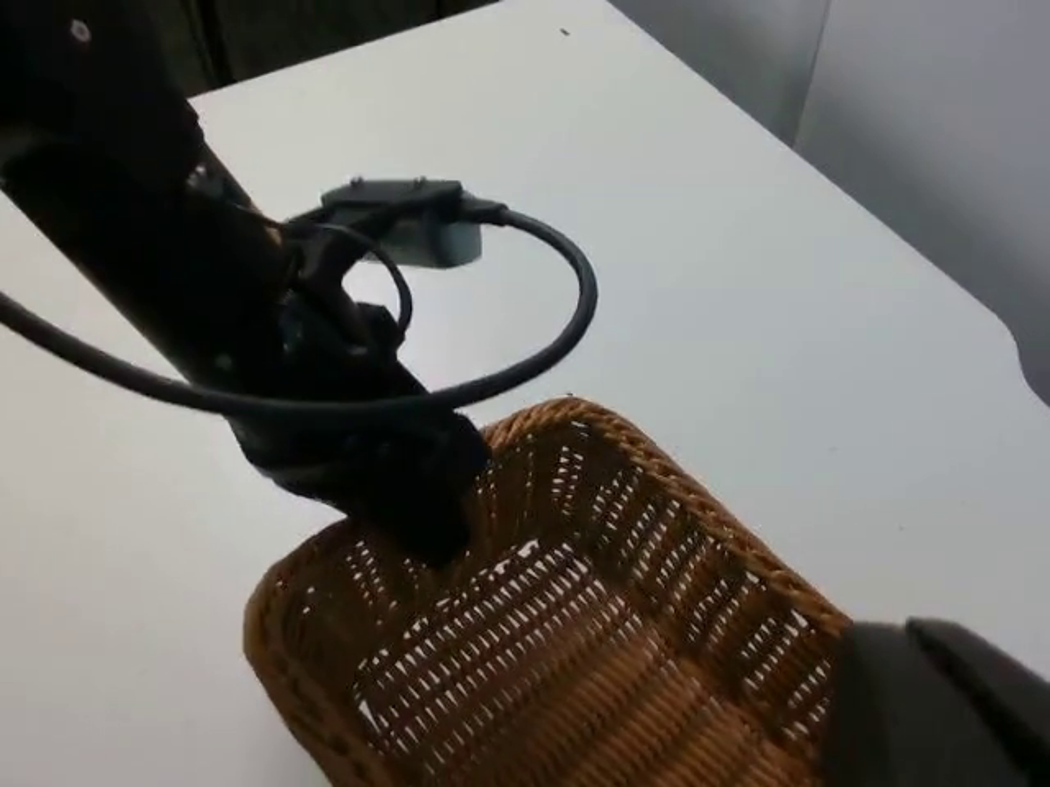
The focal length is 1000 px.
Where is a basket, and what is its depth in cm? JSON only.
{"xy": [617, 638], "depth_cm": 47.8}
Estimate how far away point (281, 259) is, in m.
0.328
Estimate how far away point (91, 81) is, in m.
0.268
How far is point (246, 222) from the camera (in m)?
0.316
